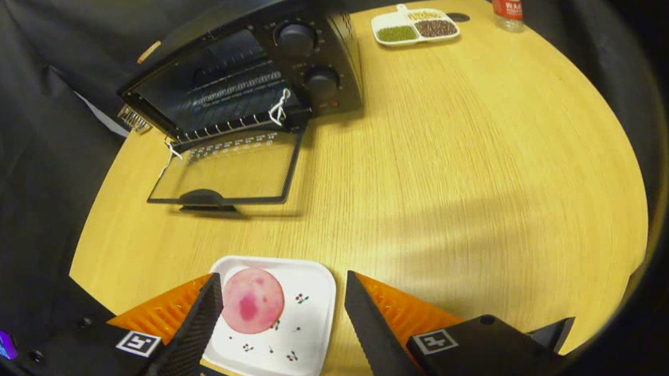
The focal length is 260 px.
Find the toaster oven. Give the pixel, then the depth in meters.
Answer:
[265,72], 0.390 meters

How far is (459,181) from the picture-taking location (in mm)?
241

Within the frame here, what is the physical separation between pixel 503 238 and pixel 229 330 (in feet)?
0.966

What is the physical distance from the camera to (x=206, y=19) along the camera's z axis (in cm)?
25.9

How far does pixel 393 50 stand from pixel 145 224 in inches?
21.74

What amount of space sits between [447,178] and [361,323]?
0.189 metres

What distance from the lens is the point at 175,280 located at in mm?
287

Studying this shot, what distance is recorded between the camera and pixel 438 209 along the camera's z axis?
0.775ft

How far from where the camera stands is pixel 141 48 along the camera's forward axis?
0.558m

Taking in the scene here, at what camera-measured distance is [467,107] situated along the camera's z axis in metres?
0.275

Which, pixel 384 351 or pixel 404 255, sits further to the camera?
pixel 404 255

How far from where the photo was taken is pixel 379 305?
4.30 inches

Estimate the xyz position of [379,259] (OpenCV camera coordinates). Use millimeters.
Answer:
(43, 74, 230)

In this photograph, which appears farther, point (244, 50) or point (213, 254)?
point (244, 50)

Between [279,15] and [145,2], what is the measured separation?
2.303ft

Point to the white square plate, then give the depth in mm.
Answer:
(307, 327), 211 mm

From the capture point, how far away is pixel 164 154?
0.471 m

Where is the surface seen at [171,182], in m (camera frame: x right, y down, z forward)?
(-0.283, -0.008, 0.394)

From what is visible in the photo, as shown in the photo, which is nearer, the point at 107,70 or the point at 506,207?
the point at 506,207
